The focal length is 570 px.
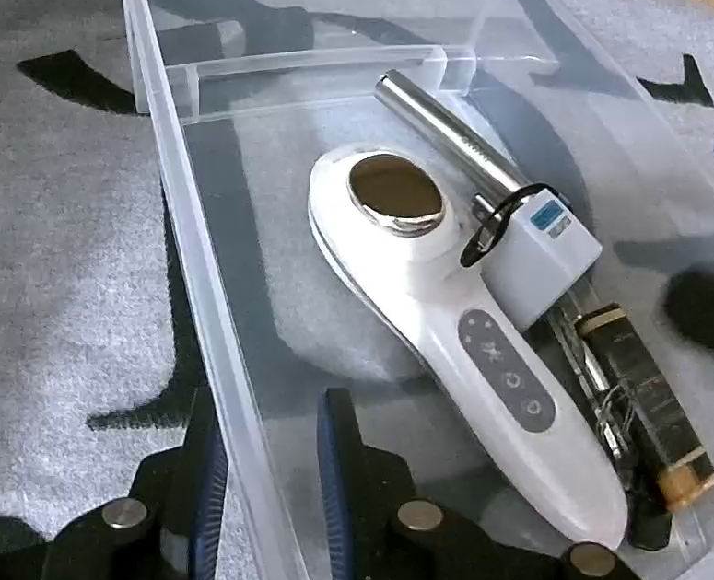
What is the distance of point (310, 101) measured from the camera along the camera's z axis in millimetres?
227

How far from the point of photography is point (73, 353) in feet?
0.514

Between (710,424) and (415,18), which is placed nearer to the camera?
(710,424)

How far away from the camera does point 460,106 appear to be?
0.250 metres

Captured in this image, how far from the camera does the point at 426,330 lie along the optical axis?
0.517ft

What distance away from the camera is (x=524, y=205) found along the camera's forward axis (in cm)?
17.0

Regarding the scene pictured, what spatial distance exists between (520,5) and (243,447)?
0.209 m

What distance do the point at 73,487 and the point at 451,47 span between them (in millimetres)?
229

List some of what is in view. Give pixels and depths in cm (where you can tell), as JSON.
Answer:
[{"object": "blue label", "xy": [547, 214], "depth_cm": 16.9}, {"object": "clear plastic bin", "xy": [169, 110]}, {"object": "metal tube", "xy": [450, 129], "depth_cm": 21.3}, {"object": "dark flat case", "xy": [648, 407], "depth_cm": 16.4}]

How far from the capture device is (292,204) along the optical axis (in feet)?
0.656

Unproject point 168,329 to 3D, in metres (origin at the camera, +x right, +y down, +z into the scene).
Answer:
(-0.058, 0.012, 0.169)

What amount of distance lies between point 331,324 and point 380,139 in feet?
0.282

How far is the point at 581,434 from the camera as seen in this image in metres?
0.149

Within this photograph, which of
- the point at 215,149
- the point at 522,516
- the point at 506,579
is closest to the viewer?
the point at 506,579

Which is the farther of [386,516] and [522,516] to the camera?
[522,516]

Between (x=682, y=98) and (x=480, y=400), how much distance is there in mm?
298

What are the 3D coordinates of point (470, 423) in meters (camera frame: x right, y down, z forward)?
(0.032, 0.038, 0.155)

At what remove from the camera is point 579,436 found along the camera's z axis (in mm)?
149
